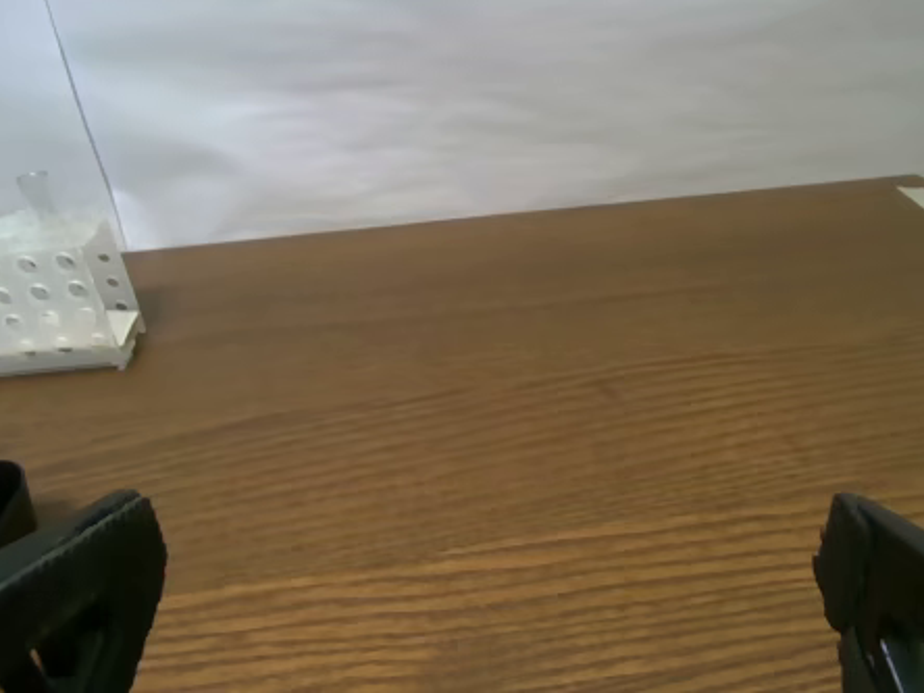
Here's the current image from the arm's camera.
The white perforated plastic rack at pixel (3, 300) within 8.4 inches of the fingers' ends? nope
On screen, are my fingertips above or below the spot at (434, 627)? above
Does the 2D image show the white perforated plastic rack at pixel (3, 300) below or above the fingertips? above
